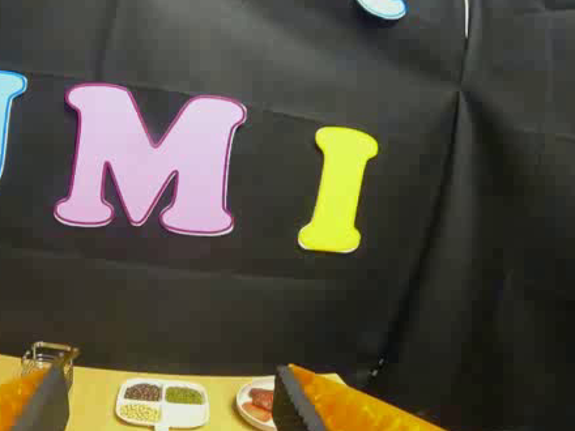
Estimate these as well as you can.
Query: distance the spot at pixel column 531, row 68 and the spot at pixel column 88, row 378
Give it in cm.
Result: Approximately 132 cm
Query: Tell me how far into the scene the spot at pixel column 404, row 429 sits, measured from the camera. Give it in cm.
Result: Approximately 10 cm
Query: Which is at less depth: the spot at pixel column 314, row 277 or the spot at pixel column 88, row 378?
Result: The spot at pixel column 88, row 378
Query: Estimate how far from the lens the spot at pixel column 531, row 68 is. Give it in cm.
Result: Approximately 93 cm
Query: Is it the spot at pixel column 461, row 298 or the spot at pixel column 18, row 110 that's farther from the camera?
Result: The spot at pixel column 461, row 298
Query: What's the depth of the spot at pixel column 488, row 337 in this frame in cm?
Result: Approximately 92 cm
